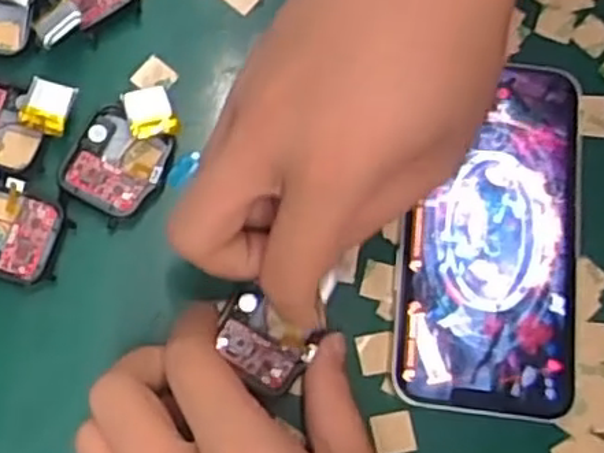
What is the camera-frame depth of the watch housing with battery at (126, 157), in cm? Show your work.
Opposite edges: (164, 87), (73, 198)
Real span across the view ≈ 5.8 cm
Span in pixels = √((164 − 73)² + (198 − 87)²) = 144 px
Focal length ≈ 800 px
Depth = focal length × real span / span in pixels = 800 × 5.8 / 144 = 32.2 cm
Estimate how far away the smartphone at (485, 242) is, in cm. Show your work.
Opposite edges: (512, 64), (501, 417)
Real span across the view ≈ 14.2 cm
Span in pixels = √((512 − 501)² + (417 − 64)²) = 353 px
Depth = focal length × real span / span in pixels = 800 × 14.2 / 353 = 32.2 cm
